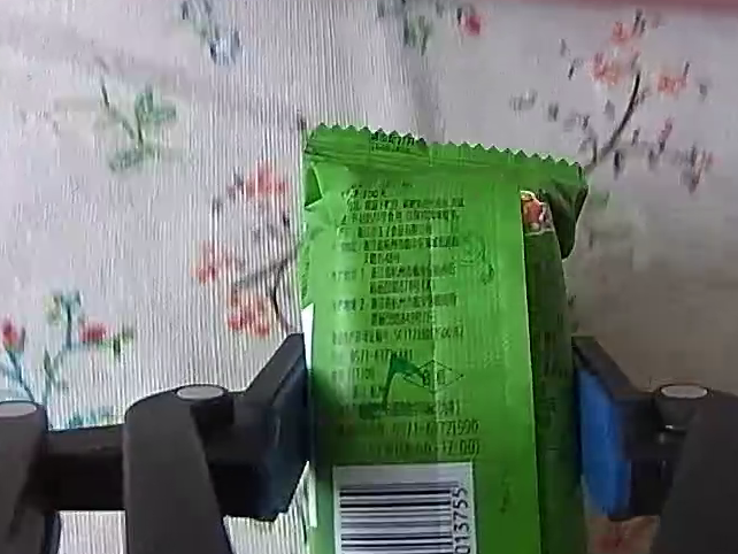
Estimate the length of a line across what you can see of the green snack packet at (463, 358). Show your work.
True size: about 4.1 cm
Opposite edges: (308, 358), (572, 359)
Size in the image = sqrt((572 - 308)^2 + (359 - 358)^2) = 264 px
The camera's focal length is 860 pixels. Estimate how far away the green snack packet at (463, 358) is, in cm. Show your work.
Distance from the camera = focal length * true size / size in the image = 860 * 4.1 / 264 = 13.4 cm
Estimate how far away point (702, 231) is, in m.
0.216
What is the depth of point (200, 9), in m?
0.218
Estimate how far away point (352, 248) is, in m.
0.133
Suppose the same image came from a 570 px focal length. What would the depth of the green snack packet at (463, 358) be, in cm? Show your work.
Distance from the camera = focal length * true size / size in the image = 570 * 4.1 / 264 = 8.9 cm
